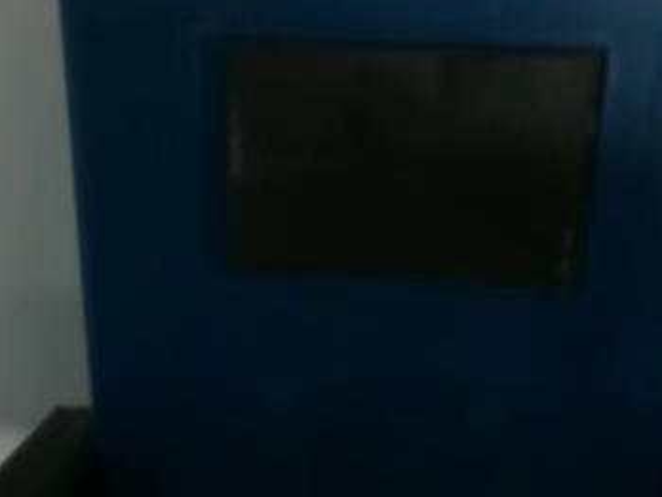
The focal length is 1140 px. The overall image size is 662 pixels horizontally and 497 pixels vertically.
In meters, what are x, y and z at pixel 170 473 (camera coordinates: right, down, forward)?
(-0.014, 0.019, 0.099)

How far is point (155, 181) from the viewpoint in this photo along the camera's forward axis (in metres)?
0.090

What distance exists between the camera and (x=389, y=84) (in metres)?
0.087

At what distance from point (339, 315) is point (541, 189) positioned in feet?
0.063

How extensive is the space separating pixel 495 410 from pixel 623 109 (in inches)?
1.06

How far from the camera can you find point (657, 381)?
94 millimetres

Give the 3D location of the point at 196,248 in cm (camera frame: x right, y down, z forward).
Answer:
(-1.1, 0.0, 9.2)

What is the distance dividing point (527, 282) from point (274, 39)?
28mm

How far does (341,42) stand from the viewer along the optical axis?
0.086 metres

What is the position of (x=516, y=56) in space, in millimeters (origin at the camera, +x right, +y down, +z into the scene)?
(14, -14, 86)

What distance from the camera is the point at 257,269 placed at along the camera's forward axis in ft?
0.303

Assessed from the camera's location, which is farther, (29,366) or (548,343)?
(29,366)

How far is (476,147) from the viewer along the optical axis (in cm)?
8.8

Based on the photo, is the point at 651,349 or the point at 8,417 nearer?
the point at 651,349

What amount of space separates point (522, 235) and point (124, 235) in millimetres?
32

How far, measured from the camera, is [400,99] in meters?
0.087

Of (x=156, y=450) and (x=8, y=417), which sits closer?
(x=156, y=450)

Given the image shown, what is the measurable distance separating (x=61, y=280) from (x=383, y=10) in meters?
0.061

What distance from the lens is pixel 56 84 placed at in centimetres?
12.3

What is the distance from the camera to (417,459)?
0.098m
